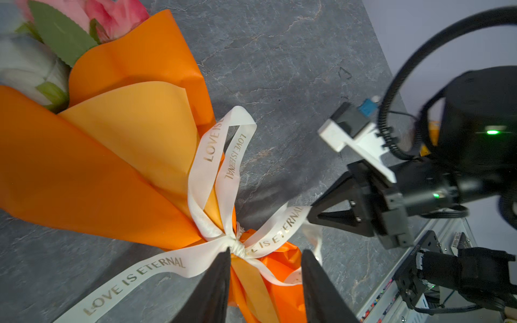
Prompt: To approach the bouquet at pixel [114, 168], should a gripper at the image's centre head right or left in the picture?
[a] right
[b] left
Response: b

Prompt: If the bouquet at pixel [114, 168] were pushed to the right in the image, would it end up nearer the photo's centre?
[a] yes
[b] no
Response: a

